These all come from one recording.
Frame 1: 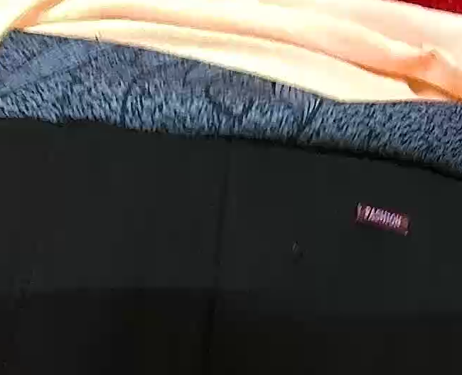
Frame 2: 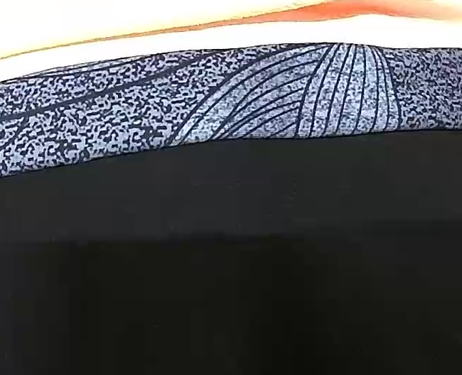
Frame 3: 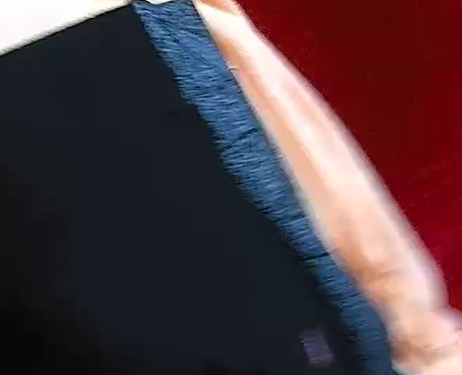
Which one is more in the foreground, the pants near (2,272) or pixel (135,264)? the pants near (2,272)
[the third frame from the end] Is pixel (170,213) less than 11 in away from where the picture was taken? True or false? true
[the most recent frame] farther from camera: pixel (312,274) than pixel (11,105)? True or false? true
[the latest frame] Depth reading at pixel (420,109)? 9.3 in
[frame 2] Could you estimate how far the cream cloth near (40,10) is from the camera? 6.1 in
